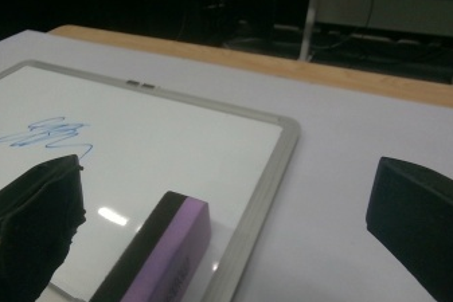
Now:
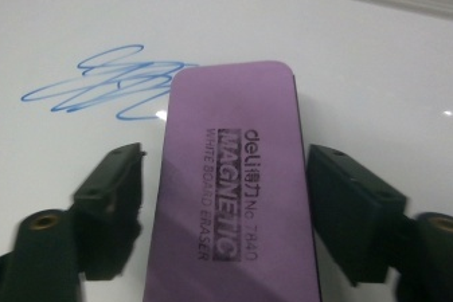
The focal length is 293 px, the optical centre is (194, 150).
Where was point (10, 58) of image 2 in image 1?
out of view
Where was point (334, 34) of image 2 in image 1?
[154, 111]
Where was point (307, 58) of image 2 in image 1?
[140, 121]
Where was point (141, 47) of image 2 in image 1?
[63, 118]
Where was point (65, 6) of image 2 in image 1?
[24, 99]
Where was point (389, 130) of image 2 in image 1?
[165, 145]
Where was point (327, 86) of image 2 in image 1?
[145, 131]
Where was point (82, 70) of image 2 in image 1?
[30, 128]
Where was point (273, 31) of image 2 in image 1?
[128, 111]
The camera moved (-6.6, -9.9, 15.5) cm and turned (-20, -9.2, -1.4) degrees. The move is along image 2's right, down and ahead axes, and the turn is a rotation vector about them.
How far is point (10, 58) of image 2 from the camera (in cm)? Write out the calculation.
Match in image 1: out of view, so can't triangulate
Estimated depth ≈ 19.9 cm
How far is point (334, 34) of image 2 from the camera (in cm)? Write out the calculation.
Match in image 1: (154, 111)
Lens distortion: small
Without the rotation = (154, 111) rotated by (20, 9.2, 1.4) degrees = (202, -3)
Parallax in x = 202 - 334 = -132 px
Pixels from centre = 202 - 194 = 8 px
Depth = (focal length × move right - pixels from centre × move ahead) / parallax = (293 × (-6.6) - 8 × 15.5) / (-132) = (-1933.8 - 124) / (-132) = -2057.8 / (-132) = 15.6 cm
